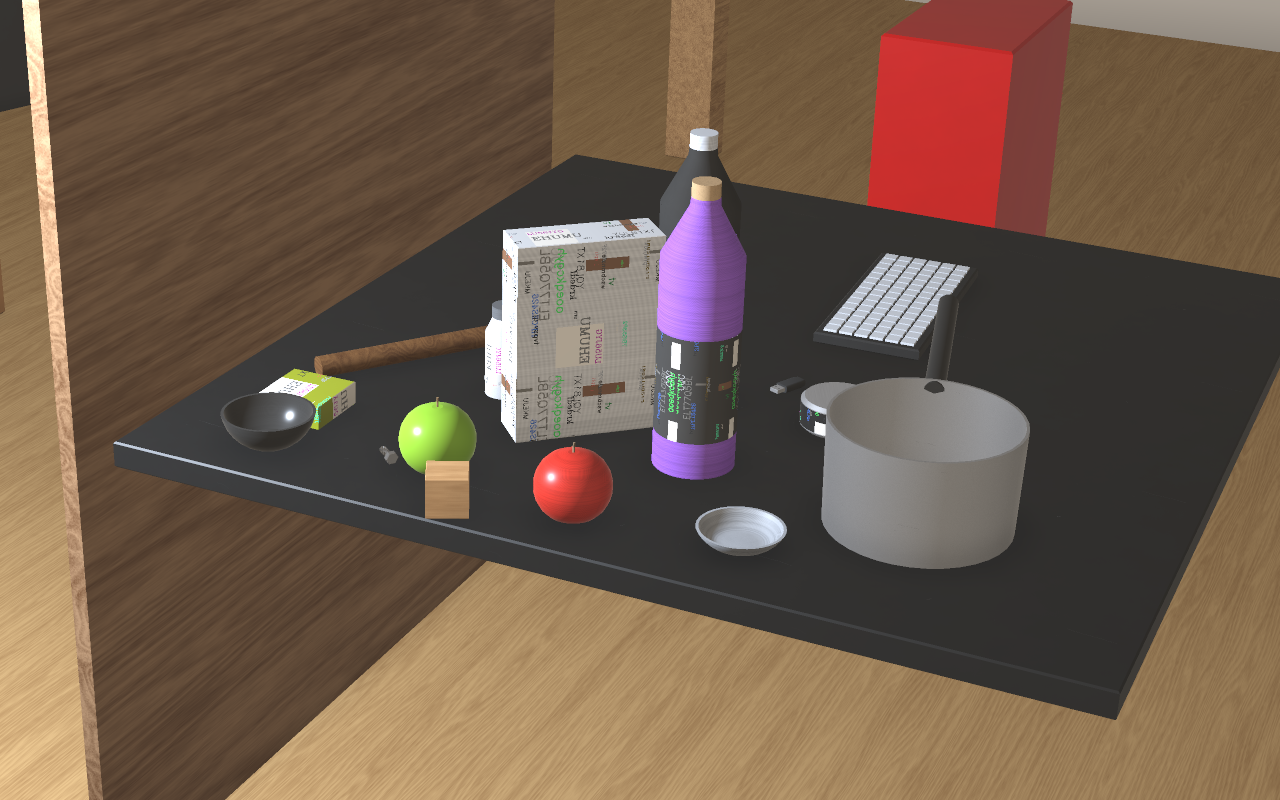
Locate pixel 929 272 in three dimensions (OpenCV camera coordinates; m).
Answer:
(0.370, -0.163, 2.792)

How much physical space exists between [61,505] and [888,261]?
4.715 ft

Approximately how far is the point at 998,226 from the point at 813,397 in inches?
38.97

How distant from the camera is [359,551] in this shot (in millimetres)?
2955

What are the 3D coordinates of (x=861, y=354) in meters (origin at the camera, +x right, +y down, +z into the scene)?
(0.262, -0.054, 2.584)

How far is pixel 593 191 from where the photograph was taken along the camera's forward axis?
121.51 inches

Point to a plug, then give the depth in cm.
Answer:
(788,385), 247.3 cm

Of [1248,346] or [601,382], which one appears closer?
[601,382]

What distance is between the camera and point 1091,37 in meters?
6.33

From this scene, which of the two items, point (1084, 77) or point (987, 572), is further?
point (1084, 77)

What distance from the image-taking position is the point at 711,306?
2.19m

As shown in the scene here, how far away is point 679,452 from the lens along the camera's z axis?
7.407ft

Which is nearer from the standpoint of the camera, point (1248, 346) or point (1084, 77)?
point (1248, 346)

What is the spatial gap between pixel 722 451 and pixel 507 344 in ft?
0.85

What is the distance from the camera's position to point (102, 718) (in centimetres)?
246.4

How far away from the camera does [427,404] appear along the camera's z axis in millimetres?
2241

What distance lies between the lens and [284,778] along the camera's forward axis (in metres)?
2.80

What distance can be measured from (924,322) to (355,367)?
2.259ft

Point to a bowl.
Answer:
(268,420)
